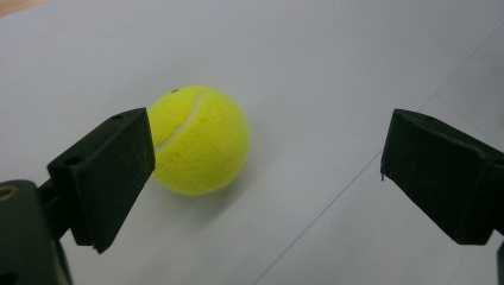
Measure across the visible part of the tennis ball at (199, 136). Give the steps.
True size: about 6.2 cm
Edges: (195, 85), (204, 193)
Size in the image = sqrt((204 - 195)^2 + (193 - 85)^2) = 108 px
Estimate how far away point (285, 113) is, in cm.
21.5
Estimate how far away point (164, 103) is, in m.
0.139
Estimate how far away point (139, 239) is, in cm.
15.9
